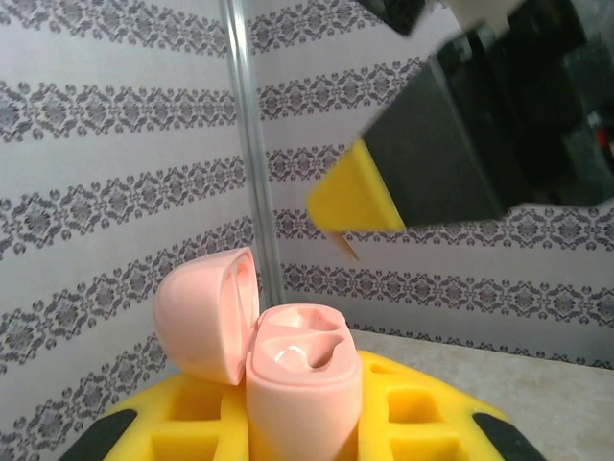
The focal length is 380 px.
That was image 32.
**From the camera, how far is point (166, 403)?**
6.5 centimeters, roughly.

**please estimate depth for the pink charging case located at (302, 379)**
It's about 5.8 centimeters away.

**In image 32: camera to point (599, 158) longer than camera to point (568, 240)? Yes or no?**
No

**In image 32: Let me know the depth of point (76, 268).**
Looks like 52.7 centimeters.

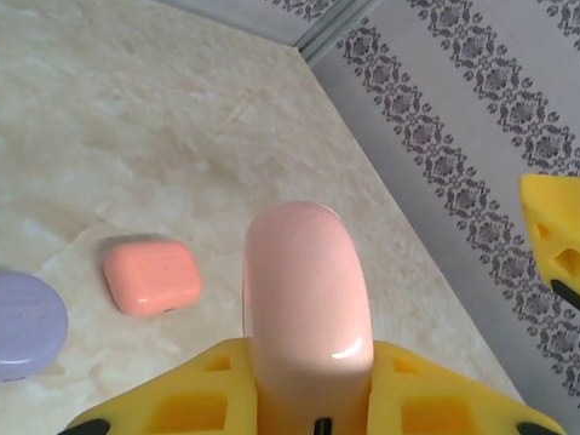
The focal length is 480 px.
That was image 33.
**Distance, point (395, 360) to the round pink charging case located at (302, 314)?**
Best guess: 2.0 centimeters.

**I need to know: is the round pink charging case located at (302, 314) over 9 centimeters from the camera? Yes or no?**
No

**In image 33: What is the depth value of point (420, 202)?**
74.1 centimeters.

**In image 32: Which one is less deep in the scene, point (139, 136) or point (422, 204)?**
Point (422, 204) sits closer.

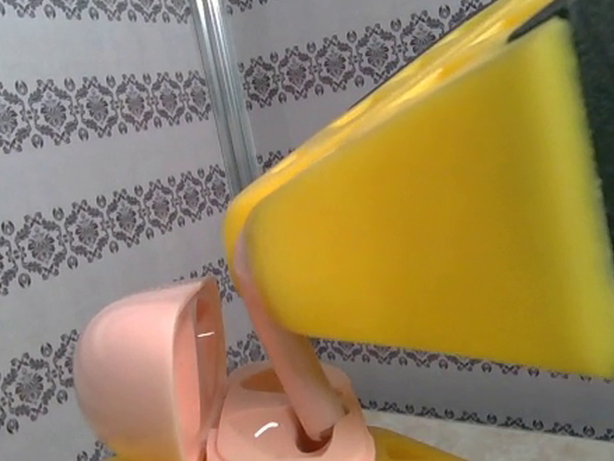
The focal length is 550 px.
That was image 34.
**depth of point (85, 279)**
The depth is 61.3 centimeters.

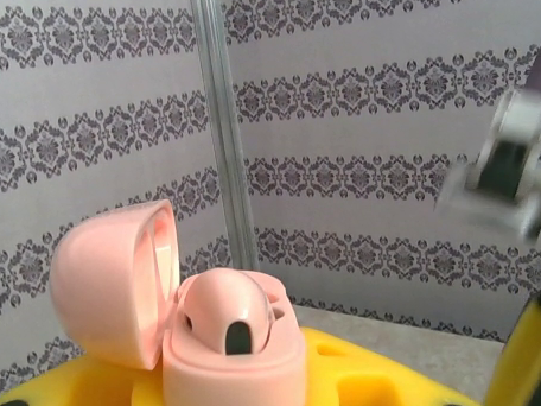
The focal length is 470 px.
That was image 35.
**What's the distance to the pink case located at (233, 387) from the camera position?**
5.7 centimeters or so.

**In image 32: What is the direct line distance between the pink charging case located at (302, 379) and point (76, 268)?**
About 56.6 centimeters, straight-line.

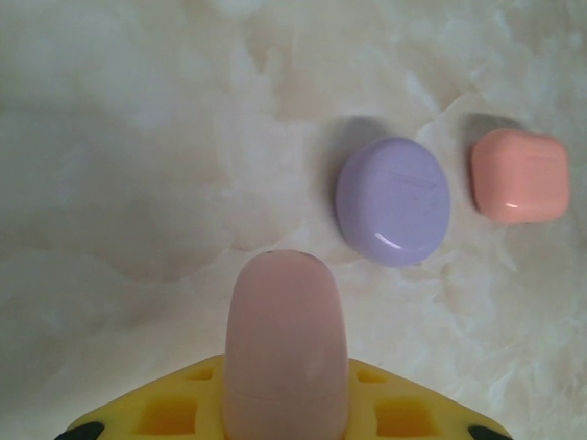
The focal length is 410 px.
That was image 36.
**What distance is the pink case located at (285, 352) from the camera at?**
Its depth is about 6.0 centimeters.

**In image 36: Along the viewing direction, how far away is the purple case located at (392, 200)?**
Depth: 14.6 centimeters.

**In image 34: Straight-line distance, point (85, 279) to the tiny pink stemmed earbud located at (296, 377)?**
I'd say 59.8 centimeters.

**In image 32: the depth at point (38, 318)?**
Roughly 48.5 centimeters from the viewpoint.

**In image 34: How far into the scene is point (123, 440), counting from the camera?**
Looks like 6.2 centimeters.

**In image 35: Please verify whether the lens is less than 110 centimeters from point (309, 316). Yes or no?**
Yes

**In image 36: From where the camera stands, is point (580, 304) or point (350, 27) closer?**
The nearer one is point (350, 27).

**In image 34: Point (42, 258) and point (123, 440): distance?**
approx 56.9 centimeters

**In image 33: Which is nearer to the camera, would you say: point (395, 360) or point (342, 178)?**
The closer one is point (395, 360).

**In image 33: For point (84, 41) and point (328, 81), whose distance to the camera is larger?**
Point (328, 81) is more distant.

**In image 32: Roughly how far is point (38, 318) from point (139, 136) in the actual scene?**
Roughly 30.7 centimeters.

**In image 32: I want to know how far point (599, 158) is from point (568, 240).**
About 61.6 centimeters apart.

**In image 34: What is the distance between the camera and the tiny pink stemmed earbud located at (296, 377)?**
Somewhere near 7.0 centimeters.

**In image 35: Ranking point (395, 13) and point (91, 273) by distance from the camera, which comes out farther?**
Looks like point (395, 13).

